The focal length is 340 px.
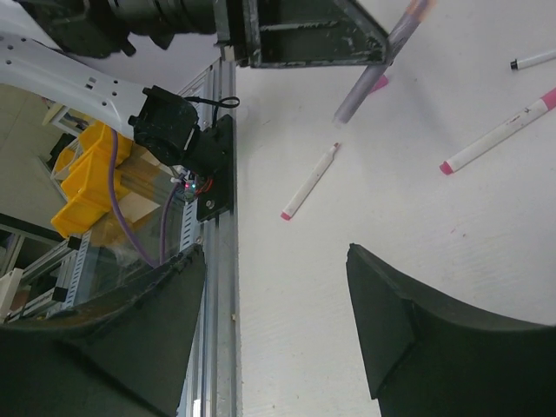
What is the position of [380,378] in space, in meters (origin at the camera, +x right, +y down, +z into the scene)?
(0.031, 0.051, 0.103)

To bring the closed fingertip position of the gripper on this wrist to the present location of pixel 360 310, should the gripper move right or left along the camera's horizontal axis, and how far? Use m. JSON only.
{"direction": "right", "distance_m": 0.032}

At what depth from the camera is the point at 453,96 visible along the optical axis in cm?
34.1

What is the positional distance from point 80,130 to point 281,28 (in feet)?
7.72

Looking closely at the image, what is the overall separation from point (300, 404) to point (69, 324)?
295 mm

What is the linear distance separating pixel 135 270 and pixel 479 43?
0.60m

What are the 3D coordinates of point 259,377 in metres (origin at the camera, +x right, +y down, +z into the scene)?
(-0.020, 0.170, 0.343)

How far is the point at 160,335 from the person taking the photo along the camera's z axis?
3.69 inches

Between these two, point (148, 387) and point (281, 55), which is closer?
point (148, 387)

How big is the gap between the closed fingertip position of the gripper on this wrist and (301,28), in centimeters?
14.5

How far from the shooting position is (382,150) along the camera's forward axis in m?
0.37

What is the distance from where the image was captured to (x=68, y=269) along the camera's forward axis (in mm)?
770

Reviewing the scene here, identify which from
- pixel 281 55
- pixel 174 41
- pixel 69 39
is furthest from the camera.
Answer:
pixel 174 41

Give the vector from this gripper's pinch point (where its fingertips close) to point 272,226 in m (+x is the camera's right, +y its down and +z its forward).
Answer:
(-0.007, 0.001, 0.271)

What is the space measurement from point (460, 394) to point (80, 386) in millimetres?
70

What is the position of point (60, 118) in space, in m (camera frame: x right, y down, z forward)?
(-1.345, -0.567, 2.055)

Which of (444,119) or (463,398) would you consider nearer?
(463,398)

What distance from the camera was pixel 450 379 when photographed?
63 millimetres

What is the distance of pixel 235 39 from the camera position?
0.694 feet

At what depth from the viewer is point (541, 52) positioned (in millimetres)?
303

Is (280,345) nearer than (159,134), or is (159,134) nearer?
(280,345)

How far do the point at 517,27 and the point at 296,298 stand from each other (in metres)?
0.35

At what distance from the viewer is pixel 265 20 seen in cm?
20.9

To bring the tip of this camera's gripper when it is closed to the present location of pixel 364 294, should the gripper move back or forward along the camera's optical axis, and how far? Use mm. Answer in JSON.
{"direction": "back", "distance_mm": 29}

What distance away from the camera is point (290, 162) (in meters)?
0.45

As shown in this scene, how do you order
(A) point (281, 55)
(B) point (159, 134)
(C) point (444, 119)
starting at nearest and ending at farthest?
(A) point (281, 55) → (C) point (444, 119) → (B) point (159, 134)

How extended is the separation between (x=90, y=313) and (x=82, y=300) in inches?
28.08
